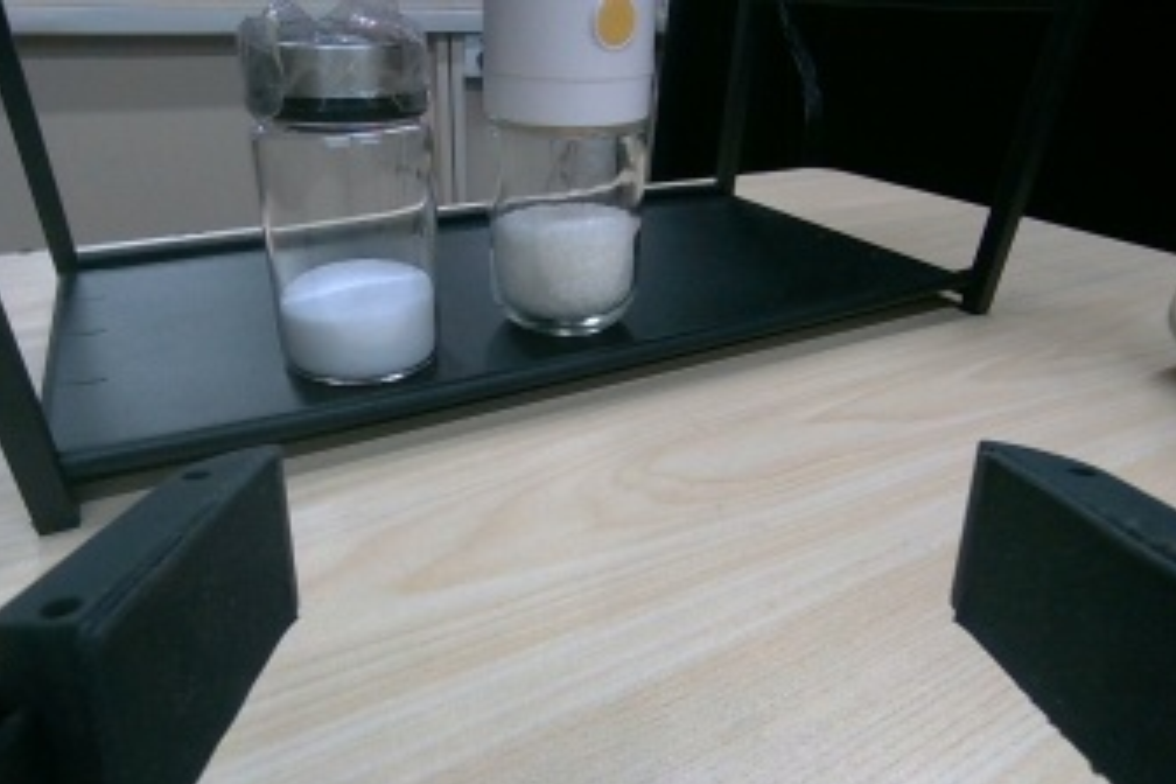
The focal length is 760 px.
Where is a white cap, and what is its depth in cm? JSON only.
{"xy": [572, 47], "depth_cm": 24.0}
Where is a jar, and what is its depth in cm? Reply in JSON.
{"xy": [344, 138], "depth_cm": 22.1}
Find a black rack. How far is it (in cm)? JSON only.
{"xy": [169, 386], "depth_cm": 25.9}
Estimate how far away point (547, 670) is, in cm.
16.9
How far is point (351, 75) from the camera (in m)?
0.214
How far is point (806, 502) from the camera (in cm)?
22.7
